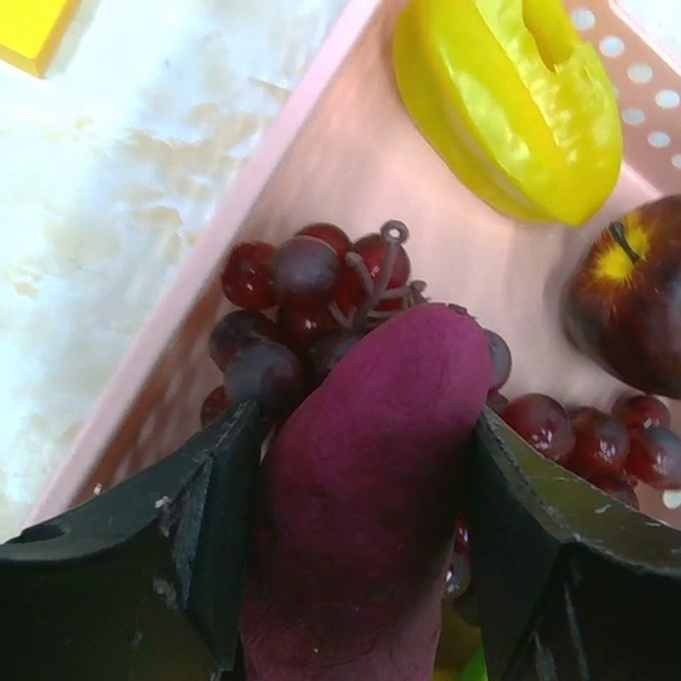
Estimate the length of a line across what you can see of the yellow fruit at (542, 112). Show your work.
True size ≈ 6.8 cm
Opposite edges: (409, 112), (617, 112)
Size in the image = 617 − 409 = 208 px
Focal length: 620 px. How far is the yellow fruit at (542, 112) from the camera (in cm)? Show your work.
Distance from the camera = focal length × true size / size in the image = 620 × 6.8 / 208 = 20.3 cm
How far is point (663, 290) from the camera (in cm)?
19.0
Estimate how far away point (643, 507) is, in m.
0.241
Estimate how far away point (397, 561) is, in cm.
11.5
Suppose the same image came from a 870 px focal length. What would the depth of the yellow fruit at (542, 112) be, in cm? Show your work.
Distance from the camera = focal length × true size / size in the image = 870 × 6.8 / 208 = 28.4 cm
